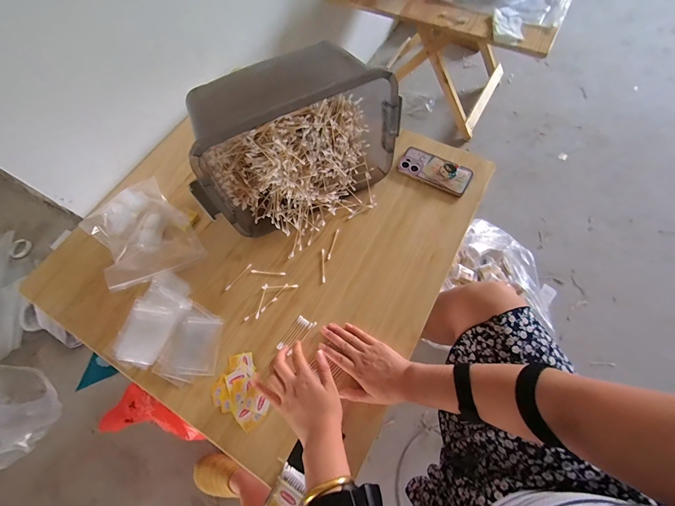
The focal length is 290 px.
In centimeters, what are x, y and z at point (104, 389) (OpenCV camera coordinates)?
(-82.7, 48.5, 102.7)

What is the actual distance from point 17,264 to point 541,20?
2147 mm

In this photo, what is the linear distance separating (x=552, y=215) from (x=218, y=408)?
144.1 centimetres

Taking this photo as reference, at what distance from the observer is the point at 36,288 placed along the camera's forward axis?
1.897ft

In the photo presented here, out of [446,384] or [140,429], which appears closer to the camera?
[446,384]

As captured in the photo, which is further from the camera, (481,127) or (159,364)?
(481,127)

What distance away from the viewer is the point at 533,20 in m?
0.927

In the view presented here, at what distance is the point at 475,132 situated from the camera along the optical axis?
1.421 metres

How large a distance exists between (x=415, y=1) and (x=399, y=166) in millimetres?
744

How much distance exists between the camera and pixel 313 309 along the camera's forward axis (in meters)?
0.565

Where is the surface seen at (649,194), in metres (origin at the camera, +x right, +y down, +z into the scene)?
(1.318, -0.248, 1.223)

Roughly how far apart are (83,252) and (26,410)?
2.405 feet

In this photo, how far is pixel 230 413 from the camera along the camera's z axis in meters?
0.499

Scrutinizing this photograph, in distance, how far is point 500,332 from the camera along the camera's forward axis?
47.7cm

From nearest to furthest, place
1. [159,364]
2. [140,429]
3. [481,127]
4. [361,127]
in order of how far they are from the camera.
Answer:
1. [159,364]
2. [361,127]
3. [140,429]
4. [481,127]

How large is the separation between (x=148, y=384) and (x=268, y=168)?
457 millimetres

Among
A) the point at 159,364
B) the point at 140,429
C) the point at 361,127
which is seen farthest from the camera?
the point at 140,429

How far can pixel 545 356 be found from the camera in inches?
17.61

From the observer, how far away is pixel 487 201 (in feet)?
4.375

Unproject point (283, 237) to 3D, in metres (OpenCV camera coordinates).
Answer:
(-0.116, -0.033, 0.618)

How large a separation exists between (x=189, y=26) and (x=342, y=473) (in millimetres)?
1416

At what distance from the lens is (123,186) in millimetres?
670

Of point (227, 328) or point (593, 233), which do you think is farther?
point (593, 233)
